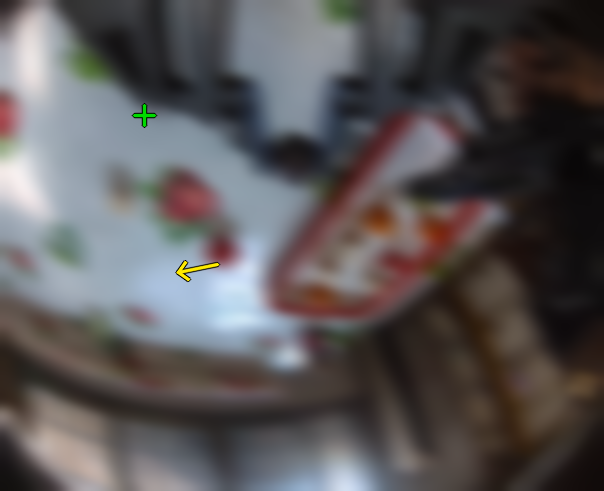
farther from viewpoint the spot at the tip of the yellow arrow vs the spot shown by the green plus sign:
The spot at the tip of the yellow arrow.
